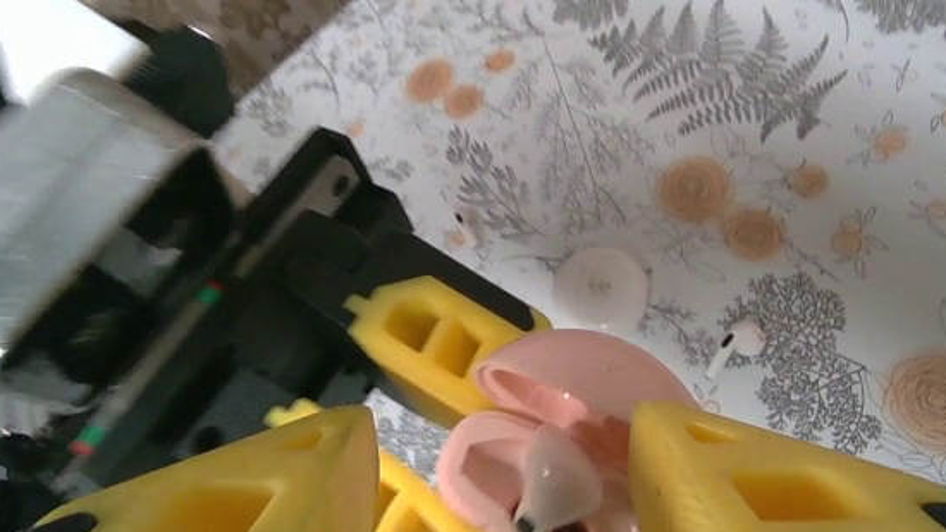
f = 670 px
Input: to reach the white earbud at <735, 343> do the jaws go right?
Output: Yes
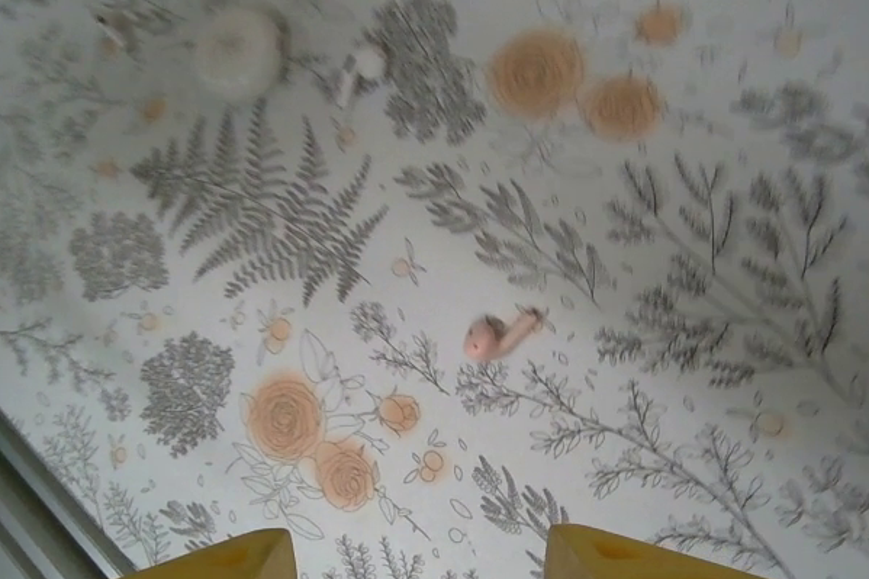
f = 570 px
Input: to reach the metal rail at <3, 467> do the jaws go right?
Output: No
